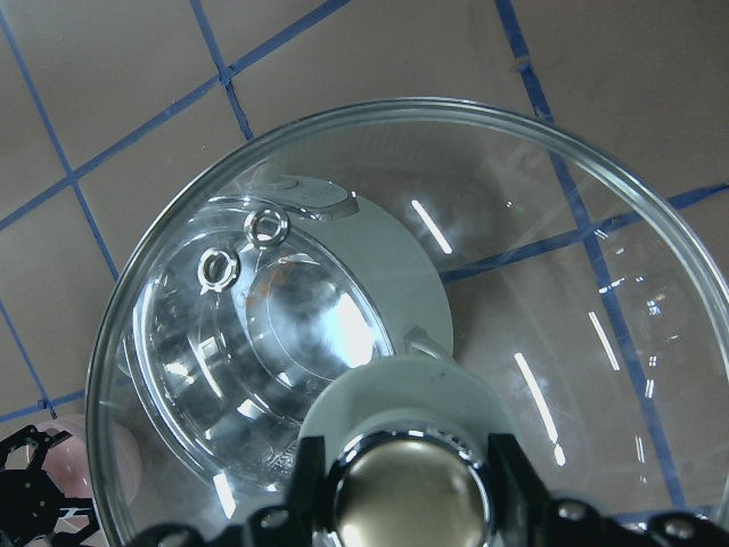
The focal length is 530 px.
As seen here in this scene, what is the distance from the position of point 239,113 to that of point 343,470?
1.353 ft

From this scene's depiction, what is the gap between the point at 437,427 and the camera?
0.447 ft

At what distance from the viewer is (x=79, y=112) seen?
561 mm

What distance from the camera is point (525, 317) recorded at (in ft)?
1.383

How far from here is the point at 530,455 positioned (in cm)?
45.2

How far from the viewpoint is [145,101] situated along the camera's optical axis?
521 millimetres

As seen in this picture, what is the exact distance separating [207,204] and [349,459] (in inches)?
5.26

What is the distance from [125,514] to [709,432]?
392 mm

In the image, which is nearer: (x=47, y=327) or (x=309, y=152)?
(x=309, y=152)

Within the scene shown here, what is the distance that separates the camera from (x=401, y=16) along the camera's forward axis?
40.0 centimetres

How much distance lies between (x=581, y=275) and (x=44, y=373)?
2.261 ft

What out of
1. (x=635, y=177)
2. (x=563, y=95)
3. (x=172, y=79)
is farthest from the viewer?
(x=172, y=79)

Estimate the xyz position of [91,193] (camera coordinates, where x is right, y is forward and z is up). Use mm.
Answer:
(-311, 585, 86)

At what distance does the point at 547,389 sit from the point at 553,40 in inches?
10.43

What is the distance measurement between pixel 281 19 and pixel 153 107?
0.168 m

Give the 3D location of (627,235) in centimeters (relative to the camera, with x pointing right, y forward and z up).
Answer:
(18.4, 37.8, 2.5)

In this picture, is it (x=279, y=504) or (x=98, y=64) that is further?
(x=98, y=64)

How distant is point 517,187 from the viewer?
1.309ft

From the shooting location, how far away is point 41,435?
0.599m

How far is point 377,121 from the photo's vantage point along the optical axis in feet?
0.700

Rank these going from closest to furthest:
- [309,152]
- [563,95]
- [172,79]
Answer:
[309,152] → [563,95] → [172,79]

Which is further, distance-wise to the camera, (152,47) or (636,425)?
(152,47)

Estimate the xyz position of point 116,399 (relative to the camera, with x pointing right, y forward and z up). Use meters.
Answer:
(-0.107, 0.221, -0.054)
